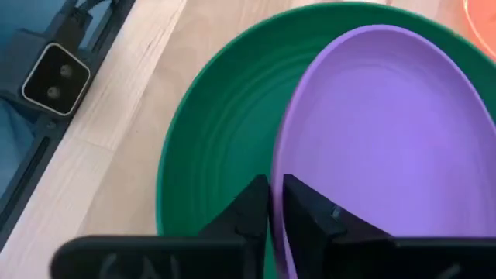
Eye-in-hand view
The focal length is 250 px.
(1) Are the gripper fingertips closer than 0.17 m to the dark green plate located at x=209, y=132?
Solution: Yes
